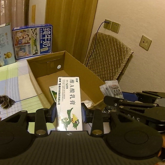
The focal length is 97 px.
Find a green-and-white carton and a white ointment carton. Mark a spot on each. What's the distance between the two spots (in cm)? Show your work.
Green-and-white carton: at (53, 92), depth ≈ 41.7 cm
White ointment carton: at (69, 102), depth ≈ 14.5 cm
Offset across the image ≈ 7.2 cm
Depth offset = 41.7 - 14.5 = 27.2 cm
Distance = √(offset across the image² + depth offset²) = √(7.2² + 27.2²) = 28.1 cm
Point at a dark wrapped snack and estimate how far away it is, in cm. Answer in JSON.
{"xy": [4, 101], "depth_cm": 33.9}
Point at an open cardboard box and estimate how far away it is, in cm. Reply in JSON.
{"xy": [95, 75], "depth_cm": 37.8}
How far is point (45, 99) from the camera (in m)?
0.271
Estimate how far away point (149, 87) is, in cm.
56.2
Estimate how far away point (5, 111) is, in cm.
34.2
